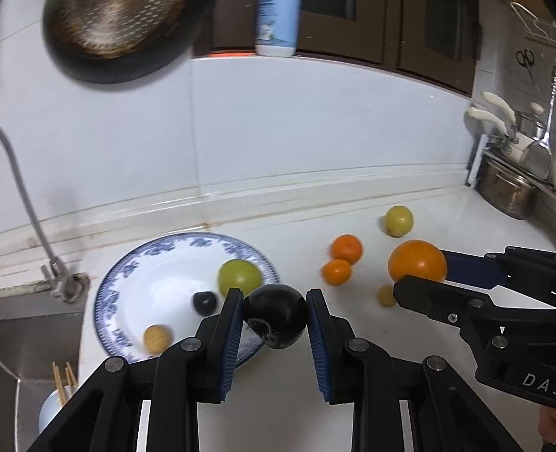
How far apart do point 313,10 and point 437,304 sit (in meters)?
0.469

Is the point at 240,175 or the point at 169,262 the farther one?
the point at 240,175

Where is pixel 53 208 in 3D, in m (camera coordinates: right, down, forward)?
(-0.340, -0.028, 0.288)

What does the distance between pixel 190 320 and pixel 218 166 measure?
0.219 metres

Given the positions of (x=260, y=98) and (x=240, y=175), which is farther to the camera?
(x=240, y=175)

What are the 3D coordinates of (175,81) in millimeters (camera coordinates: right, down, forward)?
(-128, -183, 276)

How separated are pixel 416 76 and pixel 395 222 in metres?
0.369

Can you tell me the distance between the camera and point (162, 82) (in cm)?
27.0

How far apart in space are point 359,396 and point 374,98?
450 millimetres

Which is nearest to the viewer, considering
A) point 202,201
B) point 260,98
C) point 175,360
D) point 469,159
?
point 175,360

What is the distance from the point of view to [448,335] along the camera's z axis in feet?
0.787

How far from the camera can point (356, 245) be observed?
0.325 meters

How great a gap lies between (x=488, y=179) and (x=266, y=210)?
23.95 inches

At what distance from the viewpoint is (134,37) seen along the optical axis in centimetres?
19.5

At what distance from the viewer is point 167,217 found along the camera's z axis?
0.366 m

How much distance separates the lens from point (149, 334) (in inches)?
8.26

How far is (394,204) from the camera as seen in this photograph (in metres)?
0.490

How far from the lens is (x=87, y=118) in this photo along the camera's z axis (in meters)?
0.252

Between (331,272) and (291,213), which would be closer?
(331,272)

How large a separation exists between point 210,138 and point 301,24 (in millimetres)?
253

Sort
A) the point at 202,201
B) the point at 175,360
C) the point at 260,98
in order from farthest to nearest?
the point at 202,201 > the point at 260,98 > the point at 175,360

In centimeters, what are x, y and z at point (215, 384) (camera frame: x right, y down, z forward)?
(-1.8, 4.7, 6.6)

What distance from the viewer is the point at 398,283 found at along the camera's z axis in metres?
0.131
